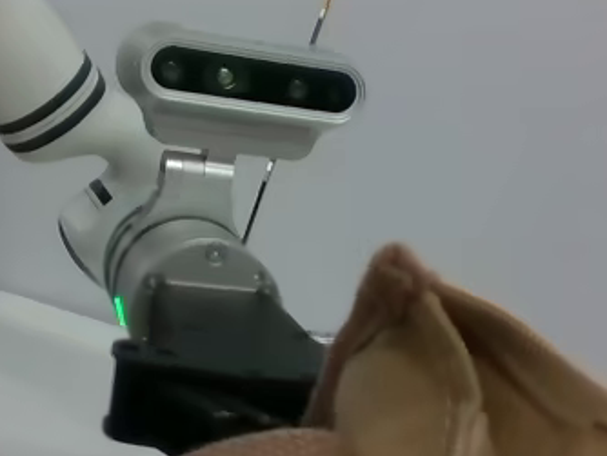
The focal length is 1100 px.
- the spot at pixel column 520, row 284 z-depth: 91.7 centimetres.
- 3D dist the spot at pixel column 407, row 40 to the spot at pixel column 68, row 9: 25.8 centimetres.
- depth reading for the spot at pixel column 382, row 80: 85.2 centimetres.
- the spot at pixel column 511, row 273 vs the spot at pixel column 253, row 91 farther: The spot at pixel column 511, row 273.
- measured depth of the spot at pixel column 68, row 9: 81.4 centimetres.
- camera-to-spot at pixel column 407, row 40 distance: 84.3 centimetres.
